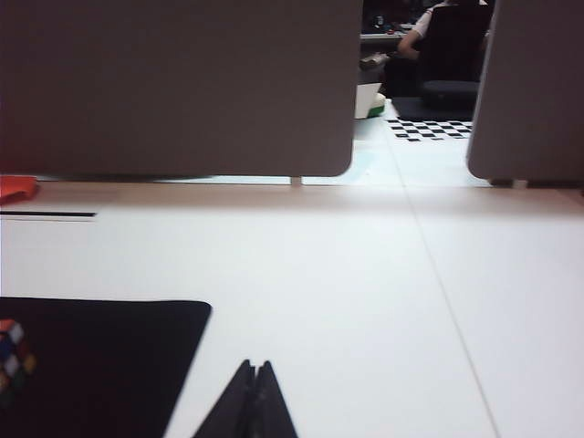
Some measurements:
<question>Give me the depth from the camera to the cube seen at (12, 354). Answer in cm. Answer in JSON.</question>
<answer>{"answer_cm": 36.3}</answer>
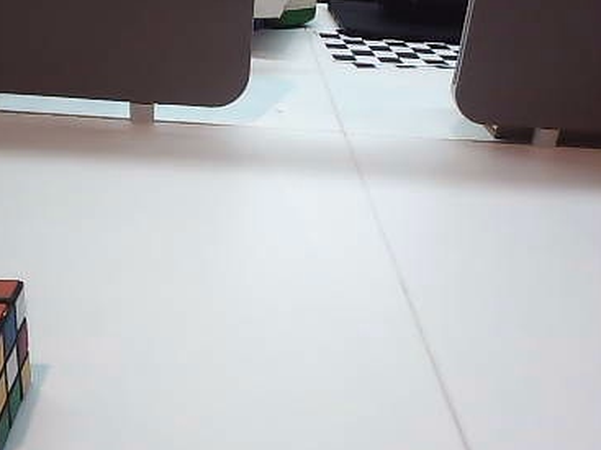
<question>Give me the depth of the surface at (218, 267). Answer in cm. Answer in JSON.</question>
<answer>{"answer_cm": 48.0}</answer>
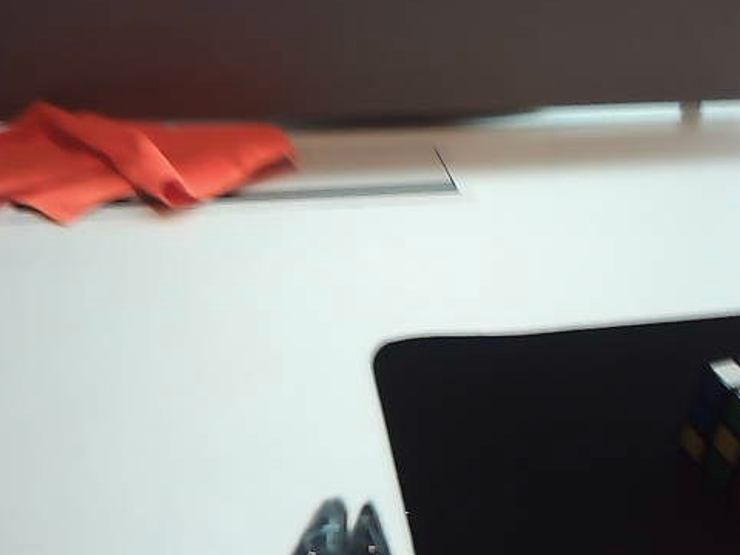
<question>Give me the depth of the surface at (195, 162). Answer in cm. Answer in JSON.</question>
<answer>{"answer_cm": 62.6}</answer>
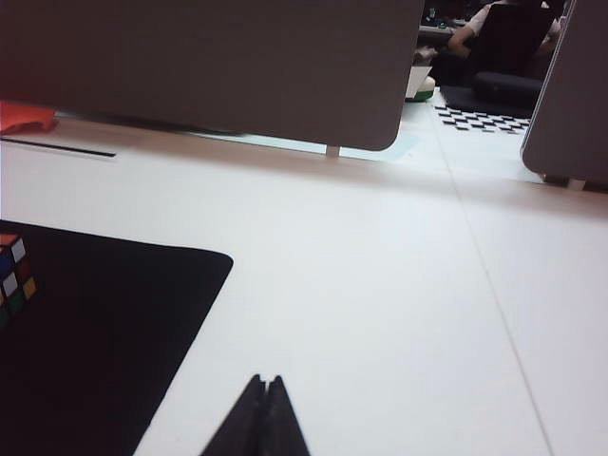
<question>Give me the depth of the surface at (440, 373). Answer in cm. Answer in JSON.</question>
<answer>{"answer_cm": 34.2}</answer>
